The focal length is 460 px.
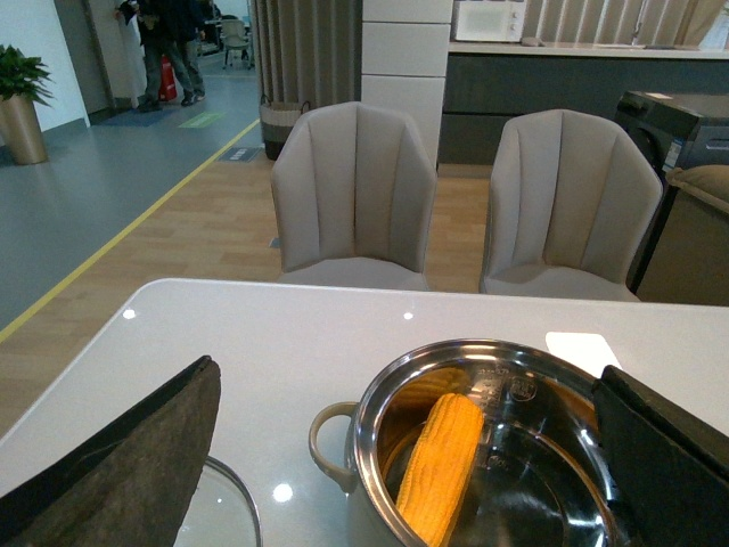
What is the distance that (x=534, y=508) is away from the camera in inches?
15.88

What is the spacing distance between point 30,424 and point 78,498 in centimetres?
61.1

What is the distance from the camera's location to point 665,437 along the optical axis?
7.9 centimetres

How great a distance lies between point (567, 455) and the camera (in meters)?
0.408

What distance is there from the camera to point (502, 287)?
136.9cm

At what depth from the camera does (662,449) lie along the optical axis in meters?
0.080

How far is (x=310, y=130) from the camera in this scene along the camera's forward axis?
1.349 m

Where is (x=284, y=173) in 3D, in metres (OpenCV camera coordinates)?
(-0.227, -0.306, 1.312)

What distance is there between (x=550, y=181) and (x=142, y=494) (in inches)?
57.83

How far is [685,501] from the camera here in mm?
76

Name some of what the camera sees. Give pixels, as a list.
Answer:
- glass lid (221,508)

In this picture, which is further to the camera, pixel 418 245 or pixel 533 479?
pixel 418 245

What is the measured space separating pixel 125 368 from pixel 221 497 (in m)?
0.268

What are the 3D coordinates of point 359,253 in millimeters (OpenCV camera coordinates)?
(-12, -88, 1526)

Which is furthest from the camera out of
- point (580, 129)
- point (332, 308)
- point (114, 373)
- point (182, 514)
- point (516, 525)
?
point (580, 129)

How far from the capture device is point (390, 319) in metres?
0.724

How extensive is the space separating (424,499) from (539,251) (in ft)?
4.154

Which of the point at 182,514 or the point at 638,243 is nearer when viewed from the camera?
the point at 182,514
